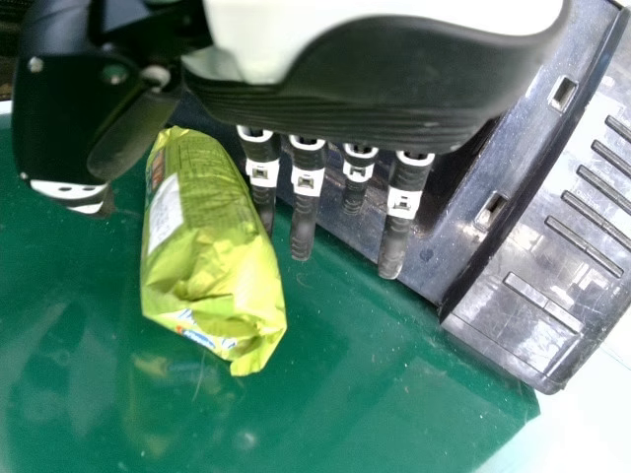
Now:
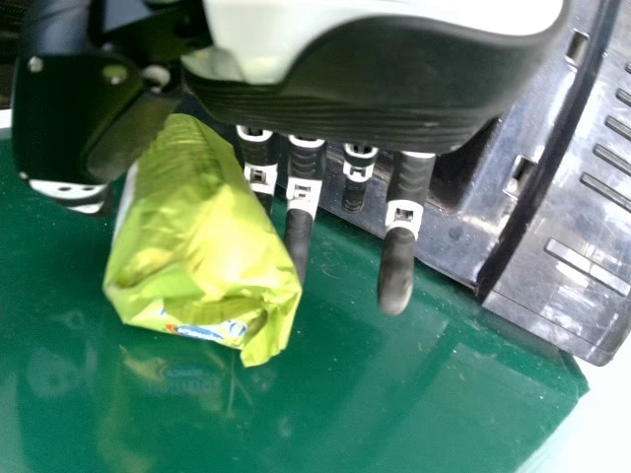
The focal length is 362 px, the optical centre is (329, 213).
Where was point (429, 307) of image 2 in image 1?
[392, 321]
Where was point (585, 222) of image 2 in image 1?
[545, 261]
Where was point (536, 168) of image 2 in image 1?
[508, 203]
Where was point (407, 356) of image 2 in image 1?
[360, 365]
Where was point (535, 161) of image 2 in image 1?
[508, 197]
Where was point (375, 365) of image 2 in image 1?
[328, 370]
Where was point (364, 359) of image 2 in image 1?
[319, 364]
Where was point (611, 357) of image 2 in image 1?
[560, 387]
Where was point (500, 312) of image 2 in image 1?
[456, 334]
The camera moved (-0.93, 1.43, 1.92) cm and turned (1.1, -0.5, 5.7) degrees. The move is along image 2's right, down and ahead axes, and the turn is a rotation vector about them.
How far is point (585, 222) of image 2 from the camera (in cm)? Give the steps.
Same point in image 1: (545, 261)
Lens distortion: too large to triangulate
Depth ≈ 16.6 cm
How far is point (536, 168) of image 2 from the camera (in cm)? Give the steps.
Same point in image 1: (508, 203)
Lens distortion: too large to triangulate
Depth ≈ 19.9 cm
